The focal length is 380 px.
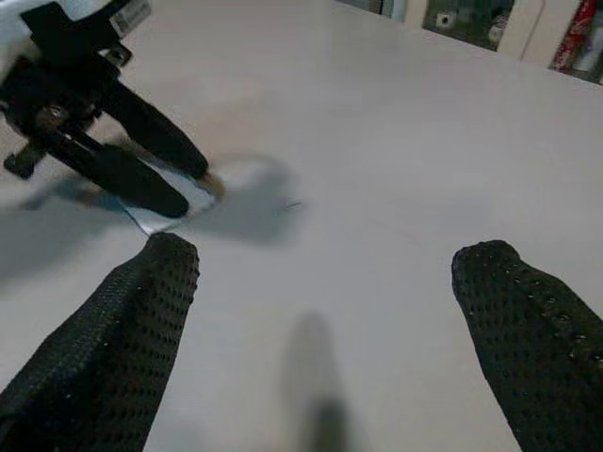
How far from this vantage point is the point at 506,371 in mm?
76

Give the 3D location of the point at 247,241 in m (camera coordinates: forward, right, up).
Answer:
(0.208, -0.028, -0.012)

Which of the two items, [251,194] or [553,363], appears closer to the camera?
[553,363]

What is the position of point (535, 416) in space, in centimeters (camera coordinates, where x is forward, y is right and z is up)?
(6.7, 4.2, -3.5)

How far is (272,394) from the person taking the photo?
0.474 feet

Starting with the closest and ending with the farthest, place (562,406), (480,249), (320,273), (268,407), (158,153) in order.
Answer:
(562,406)
(480,249)
(268,407)
(320,273)
(158,153)

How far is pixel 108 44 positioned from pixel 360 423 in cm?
20.0

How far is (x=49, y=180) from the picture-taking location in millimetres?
245

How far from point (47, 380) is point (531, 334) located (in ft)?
0.263

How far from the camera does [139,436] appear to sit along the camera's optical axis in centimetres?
7.1

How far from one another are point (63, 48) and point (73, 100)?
0.029 m

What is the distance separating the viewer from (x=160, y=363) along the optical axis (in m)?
0.077

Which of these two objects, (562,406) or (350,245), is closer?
(562,406)

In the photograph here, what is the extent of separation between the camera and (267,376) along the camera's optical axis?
0.491 ft

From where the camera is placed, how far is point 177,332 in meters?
0.087

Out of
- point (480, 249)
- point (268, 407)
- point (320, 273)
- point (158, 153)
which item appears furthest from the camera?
point (158, 153)

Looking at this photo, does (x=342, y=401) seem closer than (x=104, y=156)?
Yes

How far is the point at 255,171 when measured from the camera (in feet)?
0.852

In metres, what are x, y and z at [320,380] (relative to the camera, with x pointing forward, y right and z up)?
(0.149, 0.009, -0.063)

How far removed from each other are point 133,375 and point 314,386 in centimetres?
9.5

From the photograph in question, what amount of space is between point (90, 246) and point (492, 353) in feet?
0.634

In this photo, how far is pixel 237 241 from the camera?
20.8 cm
